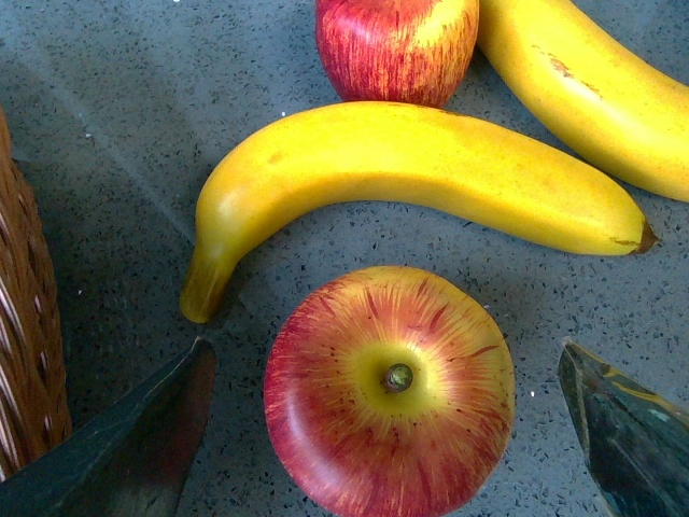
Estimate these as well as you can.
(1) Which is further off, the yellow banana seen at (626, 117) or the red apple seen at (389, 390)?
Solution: yellow banana
